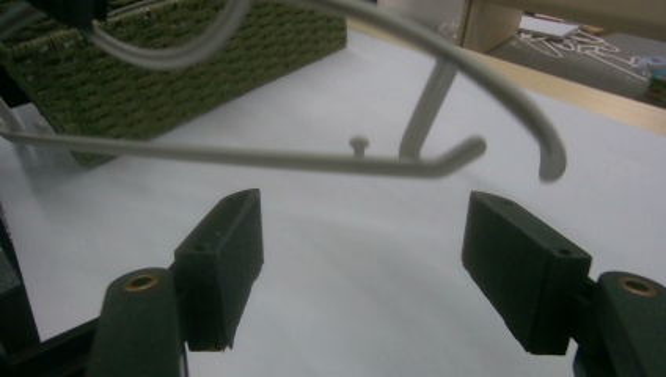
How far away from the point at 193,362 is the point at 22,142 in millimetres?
332

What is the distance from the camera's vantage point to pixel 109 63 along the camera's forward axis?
0.309 meters

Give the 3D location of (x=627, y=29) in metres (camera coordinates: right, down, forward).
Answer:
(1.136, -0.613, 1.308)

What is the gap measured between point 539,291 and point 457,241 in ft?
0.634

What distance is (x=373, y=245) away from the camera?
0.259 m

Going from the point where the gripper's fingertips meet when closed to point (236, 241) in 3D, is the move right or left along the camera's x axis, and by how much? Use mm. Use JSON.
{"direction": "left", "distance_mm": 31}

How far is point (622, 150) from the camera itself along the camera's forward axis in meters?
0.317

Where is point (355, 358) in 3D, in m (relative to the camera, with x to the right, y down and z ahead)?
(0.014, 0.102, 0.203)

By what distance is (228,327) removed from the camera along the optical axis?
0.073 m

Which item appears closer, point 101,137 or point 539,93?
point 101,137

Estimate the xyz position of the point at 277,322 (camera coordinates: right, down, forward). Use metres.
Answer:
(-0.036, 0.088, 0.222)

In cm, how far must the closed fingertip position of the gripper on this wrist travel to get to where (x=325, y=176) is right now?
20.5

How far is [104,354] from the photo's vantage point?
49 millimetres

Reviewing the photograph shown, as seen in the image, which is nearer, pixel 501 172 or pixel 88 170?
pixel 501 172

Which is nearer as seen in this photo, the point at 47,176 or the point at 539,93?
the point at 47,176

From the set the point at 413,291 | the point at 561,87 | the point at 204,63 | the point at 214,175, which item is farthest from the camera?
the point at 561,87

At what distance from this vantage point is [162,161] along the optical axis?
34.4cm

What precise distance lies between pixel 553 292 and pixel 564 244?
0.034ft

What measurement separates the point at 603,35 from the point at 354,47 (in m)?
2.309

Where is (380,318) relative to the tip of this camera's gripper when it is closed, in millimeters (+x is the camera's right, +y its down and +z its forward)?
(22, 77, 108)

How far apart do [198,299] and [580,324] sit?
0.078 m

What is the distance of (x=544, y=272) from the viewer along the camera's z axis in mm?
70

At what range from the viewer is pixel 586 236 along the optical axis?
252 mm

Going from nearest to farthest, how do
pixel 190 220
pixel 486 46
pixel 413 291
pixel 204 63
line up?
pixel 413 291
pixel 190 220
pixel 204 63
pixel 486 46

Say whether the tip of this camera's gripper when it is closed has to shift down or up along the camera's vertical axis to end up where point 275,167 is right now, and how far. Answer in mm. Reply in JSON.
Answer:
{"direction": "up", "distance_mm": 26}

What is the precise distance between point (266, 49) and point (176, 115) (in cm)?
13.5

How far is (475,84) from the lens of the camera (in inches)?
16.32
